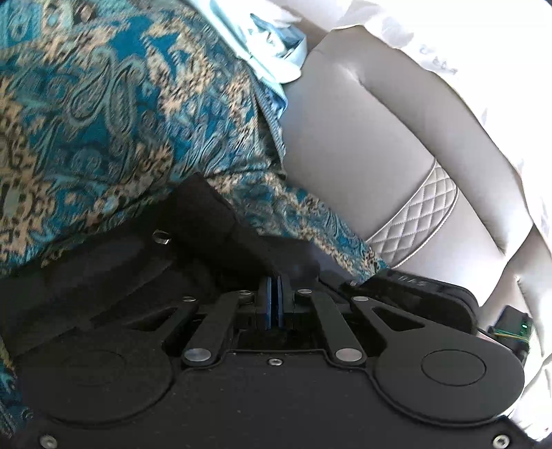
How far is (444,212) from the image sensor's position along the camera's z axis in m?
0.419

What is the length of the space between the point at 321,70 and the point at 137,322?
0.511m

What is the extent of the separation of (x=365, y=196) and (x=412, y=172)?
4.07 inches

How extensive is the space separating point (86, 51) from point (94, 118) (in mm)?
59

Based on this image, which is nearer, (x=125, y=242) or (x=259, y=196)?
(x=125, y=242)

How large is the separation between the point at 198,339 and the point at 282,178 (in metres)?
0.428

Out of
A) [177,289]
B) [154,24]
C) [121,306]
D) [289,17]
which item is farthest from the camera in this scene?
[289,17]

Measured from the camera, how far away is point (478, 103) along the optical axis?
380 mm

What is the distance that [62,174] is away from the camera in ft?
0.446

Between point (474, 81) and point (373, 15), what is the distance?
0.267m

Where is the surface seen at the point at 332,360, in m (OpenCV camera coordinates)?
(0.015, 0.037, 0.057)

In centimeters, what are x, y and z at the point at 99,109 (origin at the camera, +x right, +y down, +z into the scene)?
(-13.5, -8.3, 15.3)

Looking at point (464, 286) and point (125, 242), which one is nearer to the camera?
point (125, 242)

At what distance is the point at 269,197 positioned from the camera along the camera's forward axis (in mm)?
367

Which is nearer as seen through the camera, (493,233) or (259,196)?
(259,196)

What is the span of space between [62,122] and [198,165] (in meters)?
0.170

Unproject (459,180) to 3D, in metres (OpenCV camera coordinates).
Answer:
(0.389, -0.077, 0.436)

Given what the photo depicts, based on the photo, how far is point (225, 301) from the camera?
9.5 centimetres

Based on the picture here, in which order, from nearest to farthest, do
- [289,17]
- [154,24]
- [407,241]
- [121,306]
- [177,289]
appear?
[121,306]
[177,289]
[154,24]
[407,241]
[289,17]

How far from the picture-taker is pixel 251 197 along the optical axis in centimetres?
35.3

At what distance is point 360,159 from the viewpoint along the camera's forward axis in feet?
1.432

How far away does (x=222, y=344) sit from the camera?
65 mm

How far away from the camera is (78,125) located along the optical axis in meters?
0.138
